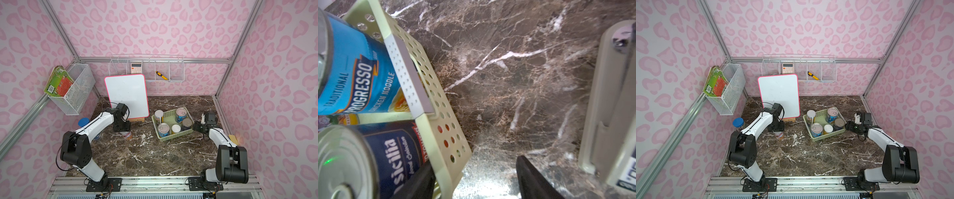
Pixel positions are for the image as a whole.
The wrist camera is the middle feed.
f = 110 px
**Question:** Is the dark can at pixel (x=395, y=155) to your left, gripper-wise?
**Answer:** yep

